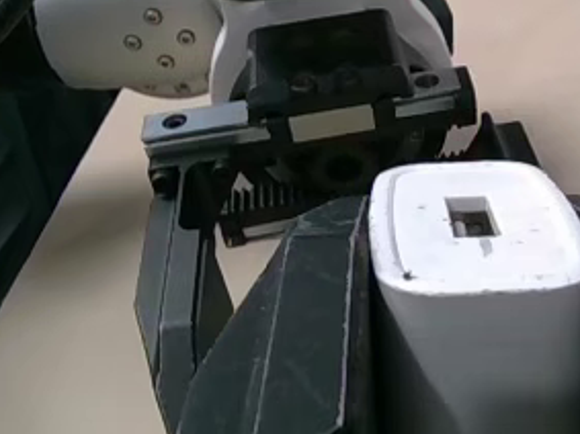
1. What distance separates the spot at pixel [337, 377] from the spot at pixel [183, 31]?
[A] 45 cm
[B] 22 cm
[B] 22 cm
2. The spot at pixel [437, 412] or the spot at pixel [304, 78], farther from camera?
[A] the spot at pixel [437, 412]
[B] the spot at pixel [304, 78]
[B] the spot at pixel [304, 78]
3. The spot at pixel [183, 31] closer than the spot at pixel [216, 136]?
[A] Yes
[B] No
[B] No
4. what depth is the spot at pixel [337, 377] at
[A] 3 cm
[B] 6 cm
[B] 6 cm
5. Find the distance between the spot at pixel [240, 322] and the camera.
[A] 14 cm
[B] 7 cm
[B] 7 cm
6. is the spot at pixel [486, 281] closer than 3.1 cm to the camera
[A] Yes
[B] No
[B] No
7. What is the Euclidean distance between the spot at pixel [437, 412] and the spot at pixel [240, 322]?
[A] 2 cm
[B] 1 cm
[A] 2 cm
